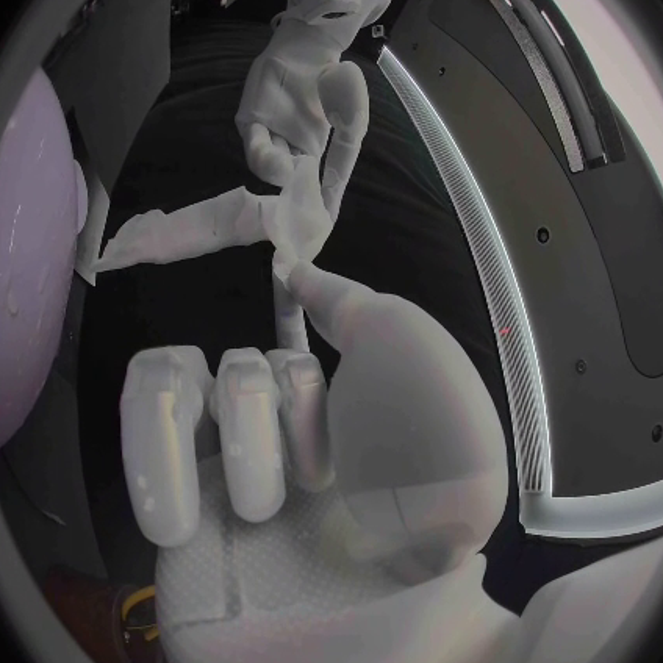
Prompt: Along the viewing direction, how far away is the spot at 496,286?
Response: about 101.1 centimetres

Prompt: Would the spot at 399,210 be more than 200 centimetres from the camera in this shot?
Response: no

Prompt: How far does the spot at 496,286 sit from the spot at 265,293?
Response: about 124.8 centimetres

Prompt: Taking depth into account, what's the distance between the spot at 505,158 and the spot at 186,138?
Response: about 170.0 centimetres

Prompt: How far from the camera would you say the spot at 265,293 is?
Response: about 60.1 centimetres

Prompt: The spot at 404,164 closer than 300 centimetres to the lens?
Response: yes

